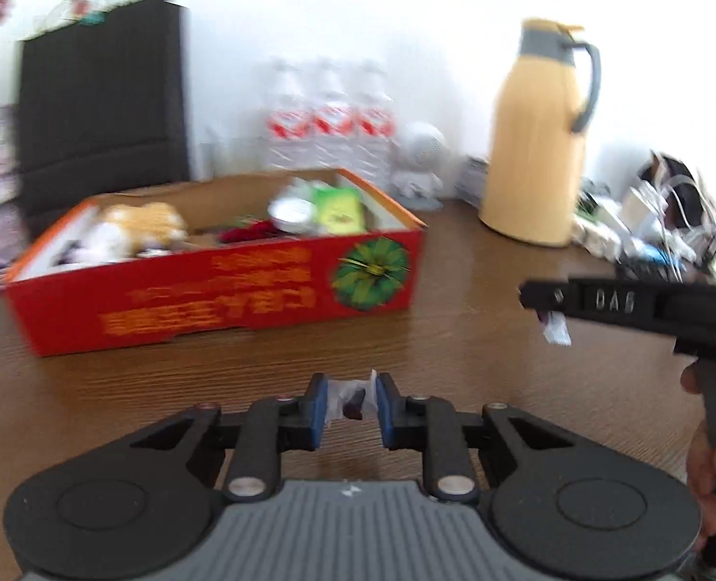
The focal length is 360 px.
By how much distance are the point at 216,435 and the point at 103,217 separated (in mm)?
358

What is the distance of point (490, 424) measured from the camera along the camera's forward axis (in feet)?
0.284

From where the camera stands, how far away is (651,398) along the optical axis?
19.2 cm

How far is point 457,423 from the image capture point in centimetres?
8.5

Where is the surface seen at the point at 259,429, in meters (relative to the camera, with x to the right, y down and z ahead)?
(-0.024, 0.034, 0.080)

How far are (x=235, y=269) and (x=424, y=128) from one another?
1.286ft

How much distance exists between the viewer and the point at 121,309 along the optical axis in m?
0.205

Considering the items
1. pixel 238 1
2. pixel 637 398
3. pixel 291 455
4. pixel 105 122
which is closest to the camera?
pixel 291 455

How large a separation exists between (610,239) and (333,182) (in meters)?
0.386

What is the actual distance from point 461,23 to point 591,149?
41.6 cm

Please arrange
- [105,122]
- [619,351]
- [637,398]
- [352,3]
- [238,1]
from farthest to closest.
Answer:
[352,3], [238,1], [105,122], [619,351], [637,398]

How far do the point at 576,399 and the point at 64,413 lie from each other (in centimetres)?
33.8

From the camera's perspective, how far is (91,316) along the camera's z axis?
198 mm

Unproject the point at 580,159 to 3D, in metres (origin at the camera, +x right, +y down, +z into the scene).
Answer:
(0.291, -0.172, 0.379)

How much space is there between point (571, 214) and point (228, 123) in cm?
50.6

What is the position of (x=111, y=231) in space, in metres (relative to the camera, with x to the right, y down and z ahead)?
(-0.249, -0.061, 0.296)

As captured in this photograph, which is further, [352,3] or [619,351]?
[352,3]

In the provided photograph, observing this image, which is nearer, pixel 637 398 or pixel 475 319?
pixel 637 398

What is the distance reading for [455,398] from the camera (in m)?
0.204

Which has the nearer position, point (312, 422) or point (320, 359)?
point (312, 422)

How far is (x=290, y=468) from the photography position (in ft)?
0.520

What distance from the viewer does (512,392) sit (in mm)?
207

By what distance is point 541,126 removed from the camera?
1.195 feet
